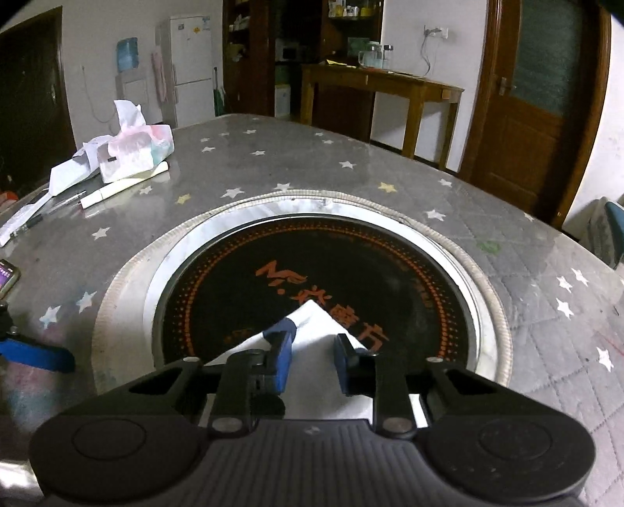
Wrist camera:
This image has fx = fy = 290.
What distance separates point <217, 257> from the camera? 24.0 cm
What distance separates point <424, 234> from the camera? 27.8 cm
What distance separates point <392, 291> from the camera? 21.9 cm
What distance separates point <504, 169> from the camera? 173.8 cm
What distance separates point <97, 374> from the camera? 14.3 cm
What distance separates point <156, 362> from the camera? 15.9 cm
